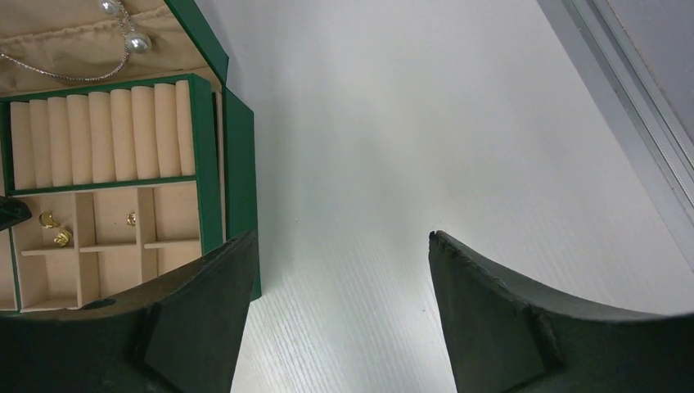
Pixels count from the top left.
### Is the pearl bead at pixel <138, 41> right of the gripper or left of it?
left

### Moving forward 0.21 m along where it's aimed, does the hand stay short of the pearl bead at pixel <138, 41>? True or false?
false

